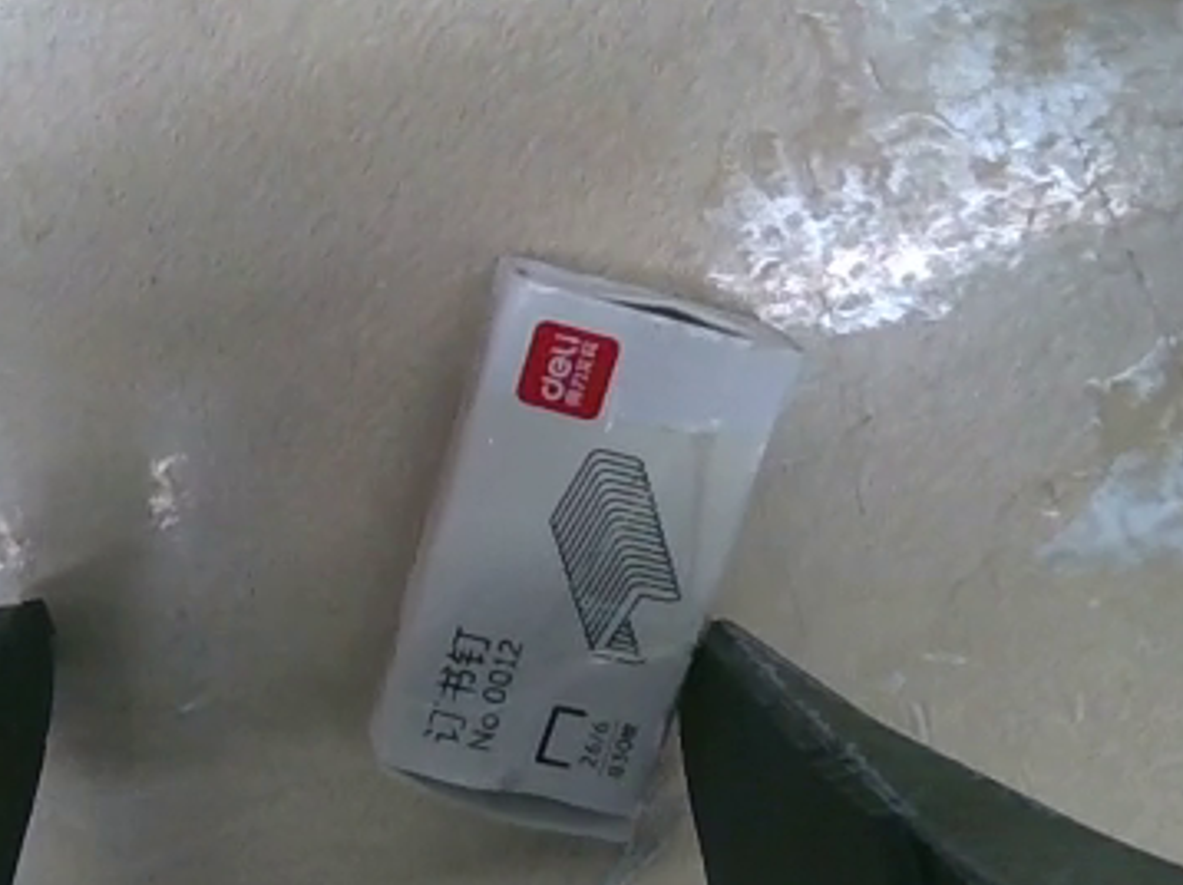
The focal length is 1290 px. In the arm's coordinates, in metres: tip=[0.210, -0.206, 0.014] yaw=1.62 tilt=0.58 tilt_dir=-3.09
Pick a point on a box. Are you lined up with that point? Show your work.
Box: at (622, 404)
Where the gripper would land: (363, 632)
Offset right in the picture ~ 0.027 m
Offset up in the picture ~ 0.032 m
Picture right, in the arm's axes = (cos(yaw), sin(yaw)) = (cos(1.62), sin(1.62)) = (-0.049, 0.999)
Picture up, in the arm's axes = (-sin(yaw), cos(yaw)) = (-0.999, -0.049)
Move = offset right * picture right + offset up * picture up = 0.027 * (-0.049, 0.999) + 0.032 * (-0.999, -0.049) = (-0.033, 0.025) m
Goal = tip + move = (0.210, -0.206) + (-0.033, 0.025) = (0.177, -0.181) m
Distance to move = sqrt((-0.033)**2 + 0.025**2) = 0.041 m
Lined up (within 0.02 m)? 0.041 >= 0.02, so no
